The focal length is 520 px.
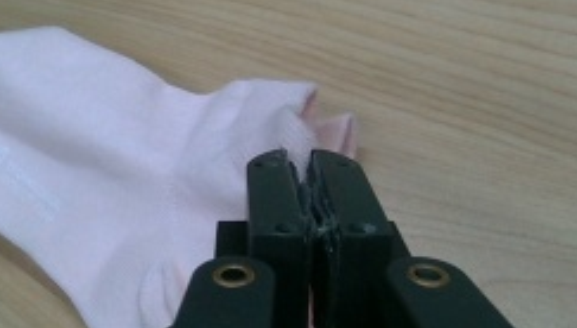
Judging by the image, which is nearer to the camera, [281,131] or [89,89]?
[281,131]

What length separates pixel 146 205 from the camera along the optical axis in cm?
13.4

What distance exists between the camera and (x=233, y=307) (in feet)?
0.206

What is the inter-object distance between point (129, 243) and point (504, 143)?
0.359 feet

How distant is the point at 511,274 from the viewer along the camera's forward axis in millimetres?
133

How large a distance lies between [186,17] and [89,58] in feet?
0.217

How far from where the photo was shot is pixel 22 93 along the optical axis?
161mm

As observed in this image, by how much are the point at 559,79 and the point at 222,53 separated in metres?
0.118

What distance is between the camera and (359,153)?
164mm

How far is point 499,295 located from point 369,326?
6.9 cm

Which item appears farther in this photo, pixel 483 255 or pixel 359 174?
pixel 483 255

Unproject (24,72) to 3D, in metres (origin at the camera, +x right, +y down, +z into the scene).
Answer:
(-0.086, -0.030, 0.164)

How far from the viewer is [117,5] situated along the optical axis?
241 mm

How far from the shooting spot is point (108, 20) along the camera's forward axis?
9.33 inches

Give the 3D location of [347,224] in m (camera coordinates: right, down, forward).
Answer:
(0.009, 0.009, 0.076)

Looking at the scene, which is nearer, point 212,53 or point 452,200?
point 452,200

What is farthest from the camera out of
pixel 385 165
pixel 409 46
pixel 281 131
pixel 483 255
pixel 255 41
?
pixel 255 41

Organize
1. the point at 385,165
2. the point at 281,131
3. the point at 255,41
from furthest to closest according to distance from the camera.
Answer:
the point at 255,41 → the point at 385,165 → the point at 281,131

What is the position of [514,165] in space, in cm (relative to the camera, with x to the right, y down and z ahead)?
(6.3, 0.0, 14.9)

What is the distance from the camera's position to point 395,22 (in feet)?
0.624

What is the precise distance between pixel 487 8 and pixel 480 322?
14.9cm

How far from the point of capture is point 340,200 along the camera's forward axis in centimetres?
8.2

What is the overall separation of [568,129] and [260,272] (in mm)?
119
